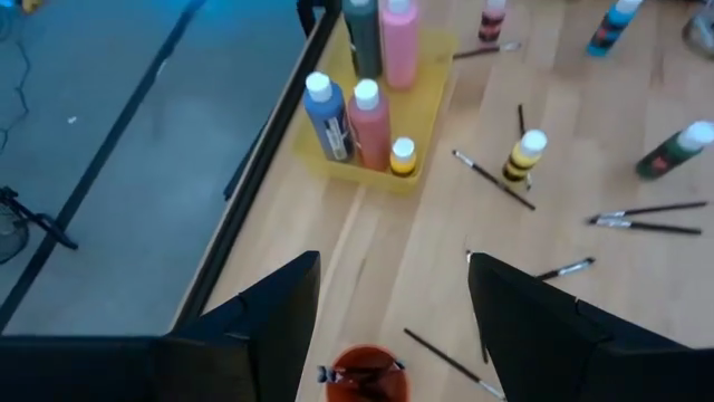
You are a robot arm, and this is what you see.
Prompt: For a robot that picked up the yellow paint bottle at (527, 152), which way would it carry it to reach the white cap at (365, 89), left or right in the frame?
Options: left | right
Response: left

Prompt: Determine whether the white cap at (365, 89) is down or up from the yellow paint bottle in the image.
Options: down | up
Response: up

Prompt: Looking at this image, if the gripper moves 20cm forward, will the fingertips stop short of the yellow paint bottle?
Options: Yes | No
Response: Yes

